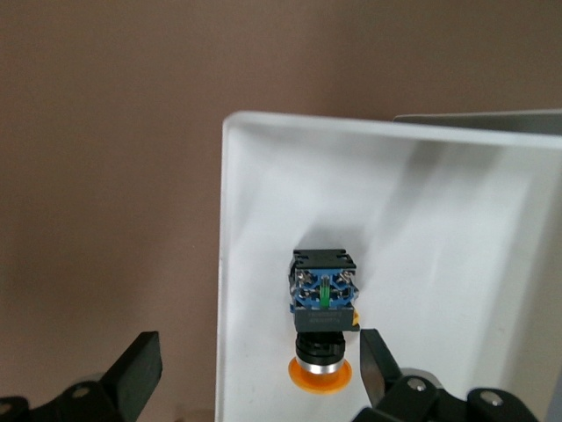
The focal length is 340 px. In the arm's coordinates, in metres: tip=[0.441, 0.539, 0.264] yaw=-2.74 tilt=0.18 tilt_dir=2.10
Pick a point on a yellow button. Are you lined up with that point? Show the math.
Yellow button: at (323, 314)
Spot straight below the gripper: (262, 281)
Gap right in the picture: about 0.035 m
Gap up in the picture: about -0.005 m
Picture right, in the arm's axes = (cos(yaw), sin(yaw)) = (cos(-2.74), sin(-2.74)) = (-0.920, -0.391)
Picture up, in the arm's axes = (-sin(yaw), cos(yaw)) = (0.391, -0.920)
Move = gap right * picture right + gap up * picture up = 0.035 * (-0.920, -0.391) + (-0.005) * (0.391, -0.920) = (-0.034, -0.009) m
Goal = tip + move = (0.441, 0.539) + (-0.034, -0.009) = (0.407, 0.530) m
Distance to move = sqrt((-0.034)^2 + (-0.009)^2) = 0.035 m
Lined up (within 0.02 m)? 0.035 >= 0.02, so no
